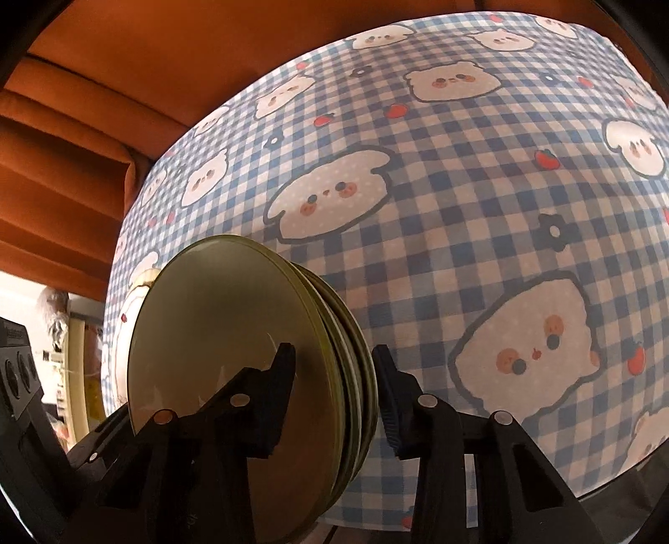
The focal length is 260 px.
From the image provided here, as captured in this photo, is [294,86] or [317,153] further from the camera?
[294,86]

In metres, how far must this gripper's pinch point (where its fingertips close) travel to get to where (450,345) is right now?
0.068

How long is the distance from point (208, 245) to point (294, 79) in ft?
1.122

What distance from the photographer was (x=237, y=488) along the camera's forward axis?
43 millimetres

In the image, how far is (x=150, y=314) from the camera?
113mm

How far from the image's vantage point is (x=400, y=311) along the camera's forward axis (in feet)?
0.505

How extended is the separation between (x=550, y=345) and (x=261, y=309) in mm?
163

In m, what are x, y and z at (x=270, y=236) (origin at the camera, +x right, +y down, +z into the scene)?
(-0.053, -0.044, 0.215)

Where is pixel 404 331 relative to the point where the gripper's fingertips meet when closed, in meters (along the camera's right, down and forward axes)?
(0.042, -0.010, 0.021)

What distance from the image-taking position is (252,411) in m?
0.071

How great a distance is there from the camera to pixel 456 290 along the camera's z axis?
0.465 feet

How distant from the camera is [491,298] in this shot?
13.1 cm

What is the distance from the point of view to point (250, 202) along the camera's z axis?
9.42 inches

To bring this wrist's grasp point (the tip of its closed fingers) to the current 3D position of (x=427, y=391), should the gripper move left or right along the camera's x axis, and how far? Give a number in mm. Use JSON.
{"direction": "right", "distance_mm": 54}

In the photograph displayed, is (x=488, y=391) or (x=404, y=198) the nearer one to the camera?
(x=488, y=391)

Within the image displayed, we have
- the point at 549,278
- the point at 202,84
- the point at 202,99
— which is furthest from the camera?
the point at 202,99

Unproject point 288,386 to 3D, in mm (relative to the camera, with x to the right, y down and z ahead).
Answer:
(-16, 36, 86)

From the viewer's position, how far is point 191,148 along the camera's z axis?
0.365 meters

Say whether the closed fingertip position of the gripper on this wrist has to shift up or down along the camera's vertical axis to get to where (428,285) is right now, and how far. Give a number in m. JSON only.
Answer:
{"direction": "up", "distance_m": 0.038}

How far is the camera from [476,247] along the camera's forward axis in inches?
5.57

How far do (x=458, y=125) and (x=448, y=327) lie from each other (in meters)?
0.164

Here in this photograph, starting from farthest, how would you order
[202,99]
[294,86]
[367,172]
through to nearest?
1. [202,99]
2. [294,86]
3. [367,172]

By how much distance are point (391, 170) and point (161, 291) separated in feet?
0.577

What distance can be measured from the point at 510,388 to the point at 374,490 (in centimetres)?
10.7

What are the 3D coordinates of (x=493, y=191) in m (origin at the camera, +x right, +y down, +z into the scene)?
(0.109, -0.065, 0.143)

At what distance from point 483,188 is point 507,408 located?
0.142 metres

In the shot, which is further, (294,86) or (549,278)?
(294,86)
